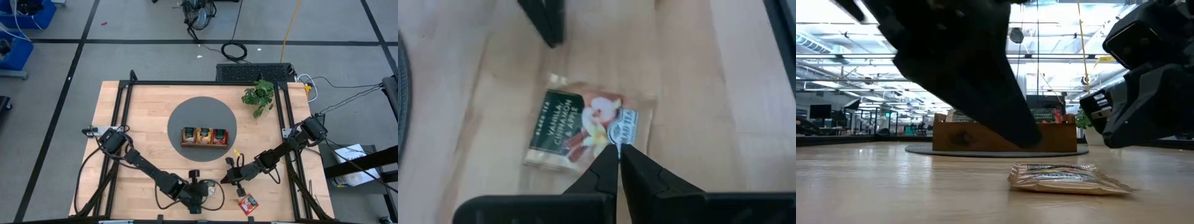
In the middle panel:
Tell me the end-effector-frame translation to the pale tea packet @ column 584, row 127. Roughly is fine.
Answer:
2 cm left, 0 cm up, 3 cm forward.
